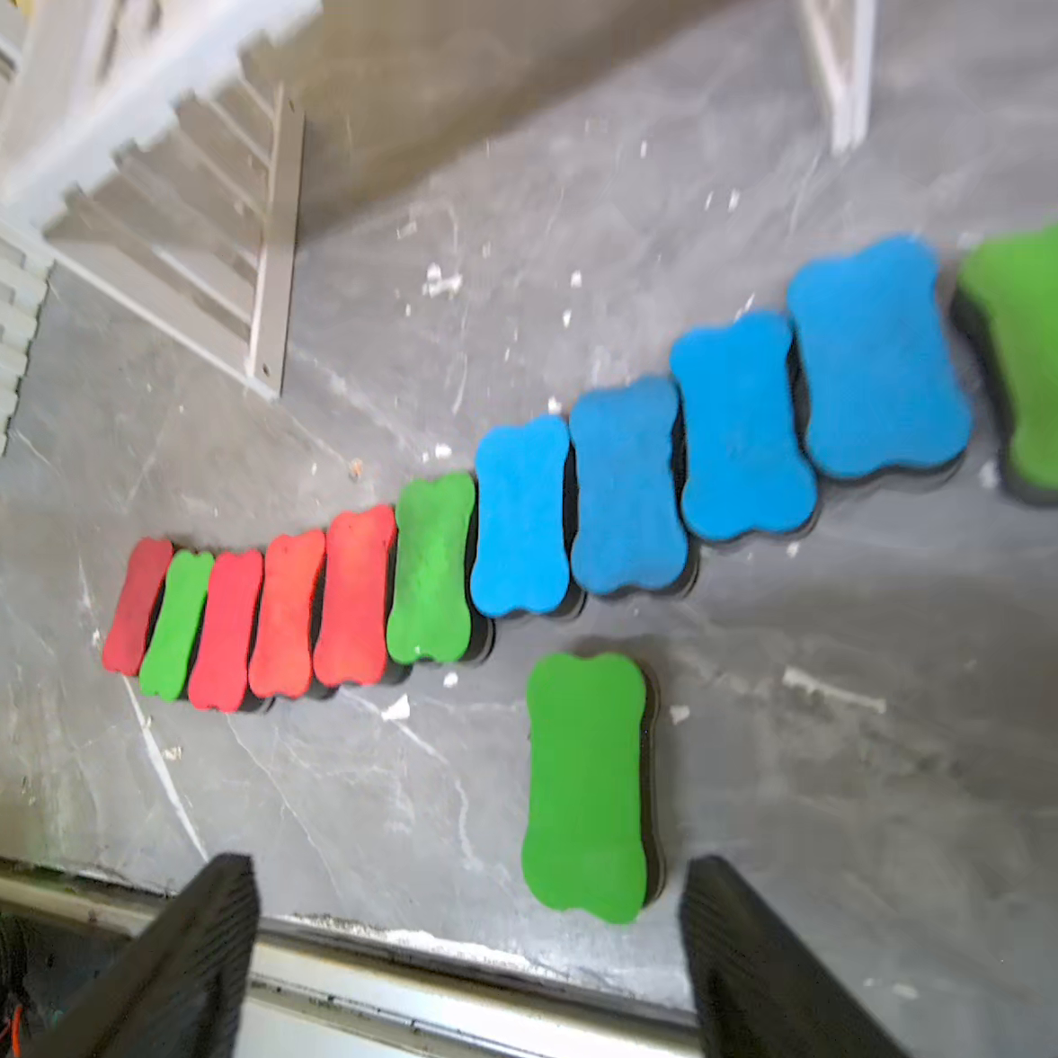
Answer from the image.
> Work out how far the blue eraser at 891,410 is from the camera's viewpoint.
~0.170 meters
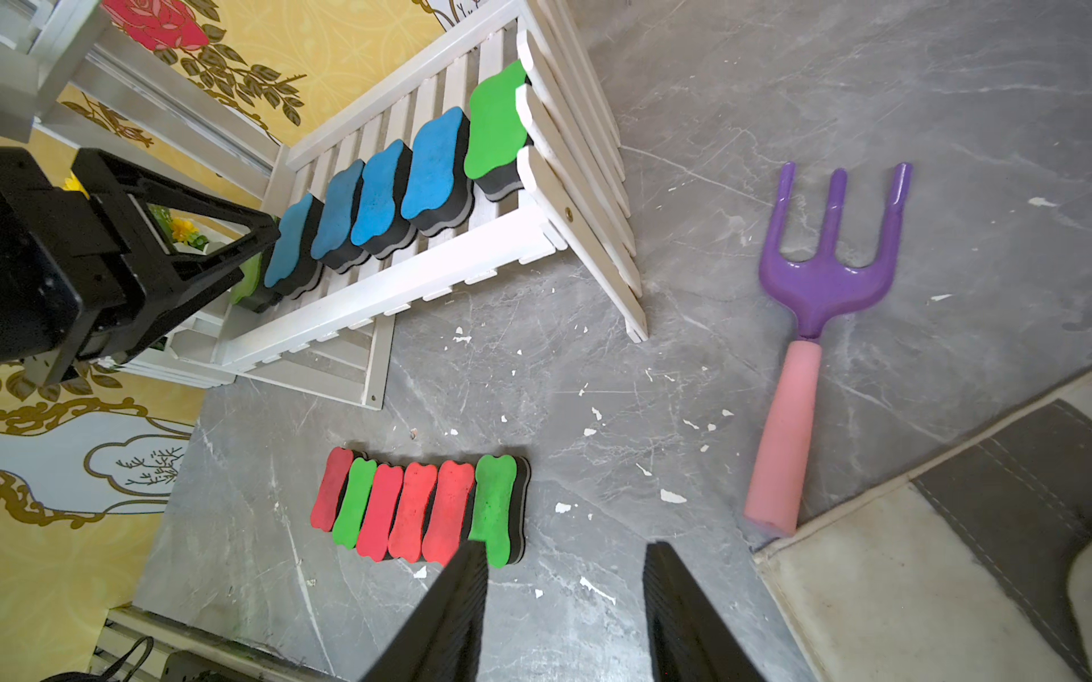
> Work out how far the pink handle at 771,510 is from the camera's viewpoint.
~0.204 meters
